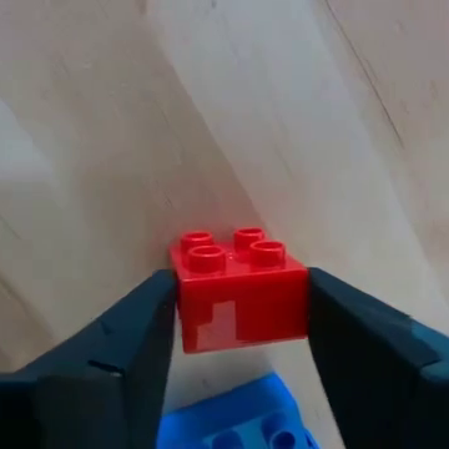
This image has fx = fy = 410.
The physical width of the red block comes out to 32 mm.
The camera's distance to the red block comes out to 99 mm.
